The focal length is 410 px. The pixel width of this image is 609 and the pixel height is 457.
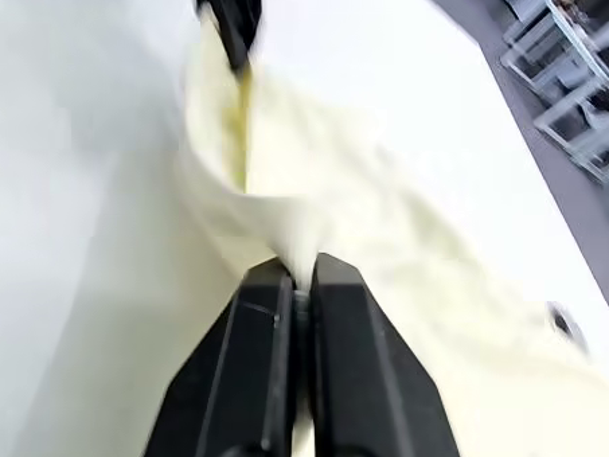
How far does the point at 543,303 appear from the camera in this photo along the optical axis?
39.6 cm

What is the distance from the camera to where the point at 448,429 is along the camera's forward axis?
0.200 ft

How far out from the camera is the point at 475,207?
0.461 meters

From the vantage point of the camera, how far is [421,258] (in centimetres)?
29.2

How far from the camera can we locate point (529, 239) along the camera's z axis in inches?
19.49

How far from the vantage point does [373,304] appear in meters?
0.072

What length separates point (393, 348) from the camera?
0.066 m

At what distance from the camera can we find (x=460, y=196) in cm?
44.9

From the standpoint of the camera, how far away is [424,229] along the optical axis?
1.052 ft
